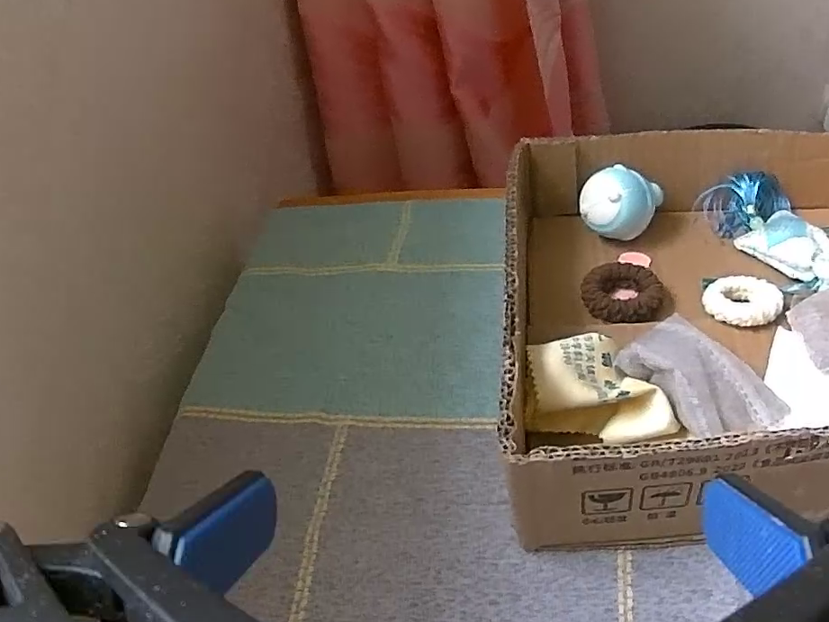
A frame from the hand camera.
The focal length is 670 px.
**Question:** The gripper's maximum opening is 30 mm. Is the round pale-blue plush toy too wide to go between the fingers? Answer yes or no.
**Answer:** Yes.

**Question:** For the round pale-blue plush toy to end up at the blue tasselled fabric charm, does it shift right or left?
**Answer:** right

**Question:** When the pale yellow printed cloth at column 594, row 386 is moved to the blue tasselled fabric charm, does it go right or left in the photo?
**Answer:** right

**Question:** i want the grey folded cloth at column 695, row 376 where the round pale-blue plush toy at column 617, row 201 is. how far left/right, up/down and forward/back in camera terms? In millimeters, please. Positive means right and up and forward.
**Answer:** (-18, 99, 98)

**Question:** Please state whether the grey folded cloth at column 695, row 376 is down or up from the blue tasselled fabric charm in the image frame.
**Answer:** down

